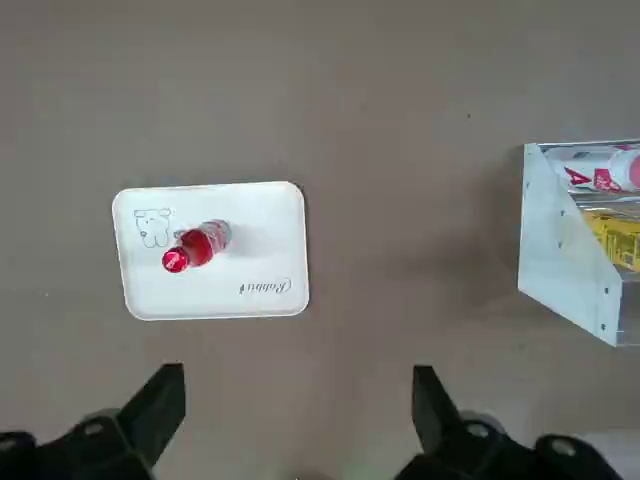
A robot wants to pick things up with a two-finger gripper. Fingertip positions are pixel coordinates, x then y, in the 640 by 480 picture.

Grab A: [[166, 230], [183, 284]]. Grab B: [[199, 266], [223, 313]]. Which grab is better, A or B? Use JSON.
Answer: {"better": "A", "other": "misses"}

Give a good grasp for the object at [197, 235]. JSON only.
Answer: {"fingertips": [[177, 229], [196, 279]]}

